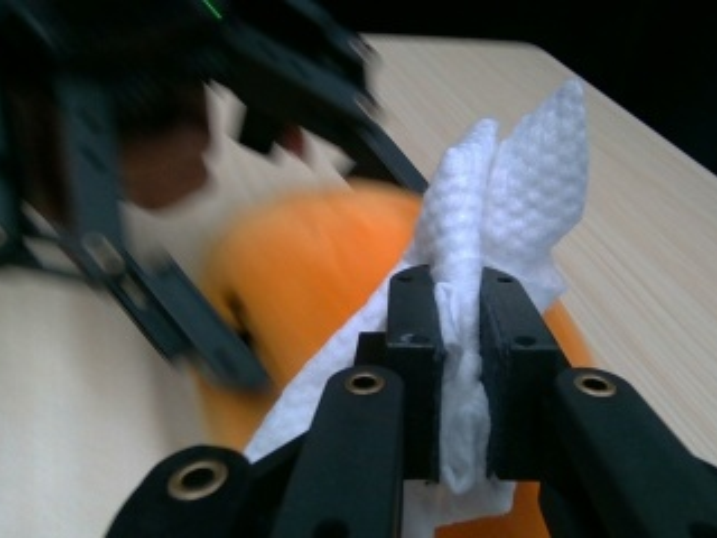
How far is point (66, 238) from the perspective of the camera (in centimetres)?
11.6

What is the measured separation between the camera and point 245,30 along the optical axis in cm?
14.6

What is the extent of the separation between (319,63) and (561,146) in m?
0.090

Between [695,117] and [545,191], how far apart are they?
161.9cm

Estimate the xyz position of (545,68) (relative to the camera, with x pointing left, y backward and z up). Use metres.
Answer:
(-0.236, -0.593, 0.253)

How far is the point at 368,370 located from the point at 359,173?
0.360 ft

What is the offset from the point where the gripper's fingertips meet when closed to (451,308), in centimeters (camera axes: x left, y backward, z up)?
(0.2, 2.3, -0.1)

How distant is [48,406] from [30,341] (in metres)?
0.035

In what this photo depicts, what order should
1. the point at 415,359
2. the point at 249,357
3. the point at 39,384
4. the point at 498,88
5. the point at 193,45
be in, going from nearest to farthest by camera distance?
the point at 415,359
the point at 249,357
the point at 193,45
the point at 39,384
the point at 498,88

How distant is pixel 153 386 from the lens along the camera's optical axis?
21.4 centimetres

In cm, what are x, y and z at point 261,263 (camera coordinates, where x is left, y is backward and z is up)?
(2.2, -11.2, 0.1)

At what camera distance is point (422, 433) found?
0.237ft

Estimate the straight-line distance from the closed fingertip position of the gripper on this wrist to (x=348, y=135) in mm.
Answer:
74

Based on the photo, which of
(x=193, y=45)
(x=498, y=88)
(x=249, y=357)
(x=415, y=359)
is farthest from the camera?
(x=498, y=88)

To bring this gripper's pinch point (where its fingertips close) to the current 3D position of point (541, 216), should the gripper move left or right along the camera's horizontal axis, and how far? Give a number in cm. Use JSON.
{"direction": "right", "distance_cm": 2.1}

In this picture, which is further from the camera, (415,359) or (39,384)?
(39,384)

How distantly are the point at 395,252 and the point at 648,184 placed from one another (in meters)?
0.415

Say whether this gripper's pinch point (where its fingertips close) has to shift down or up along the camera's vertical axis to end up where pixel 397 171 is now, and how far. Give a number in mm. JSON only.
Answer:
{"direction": "up", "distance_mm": 38}

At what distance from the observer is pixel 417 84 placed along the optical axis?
48.2cm

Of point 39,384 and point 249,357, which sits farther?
point 39,384

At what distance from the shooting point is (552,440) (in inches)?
2.62

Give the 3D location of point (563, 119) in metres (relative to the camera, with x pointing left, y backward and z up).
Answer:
(-0.047, -0.107, 0.034)

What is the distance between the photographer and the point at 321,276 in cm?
10.7

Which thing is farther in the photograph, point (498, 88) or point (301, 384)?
point (498, 88)

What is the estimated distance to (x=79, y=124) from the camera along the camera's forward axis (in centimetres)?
12.4

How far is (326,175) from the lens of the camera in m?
0.344

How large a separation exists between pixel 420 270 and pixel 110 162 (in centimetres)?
8.1
